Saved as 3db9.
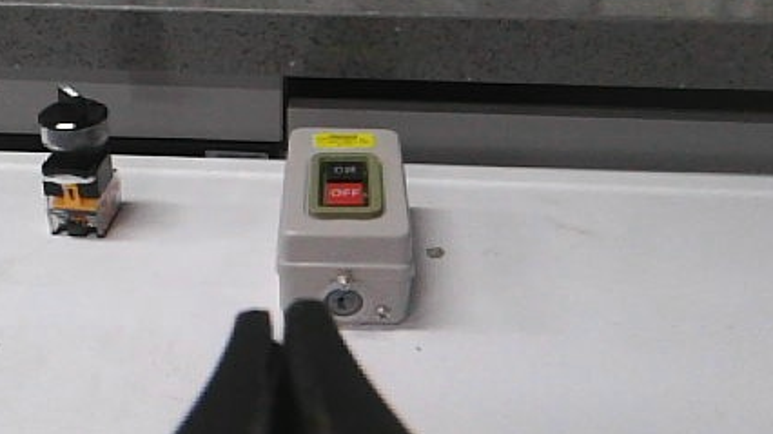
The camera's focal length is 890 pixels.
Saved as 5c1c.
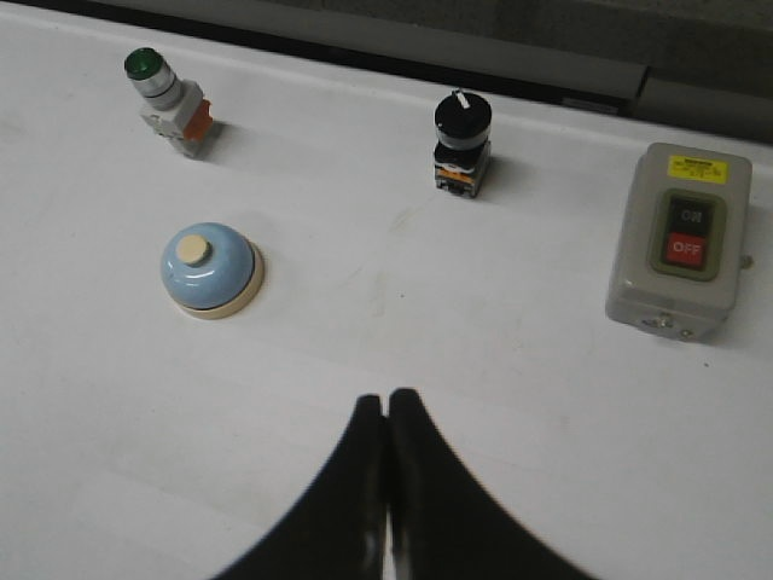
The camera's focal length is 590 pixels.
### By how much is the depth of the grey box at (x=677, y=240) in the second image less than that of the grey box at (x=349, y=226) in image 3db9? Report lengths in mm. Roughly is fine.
60 mm

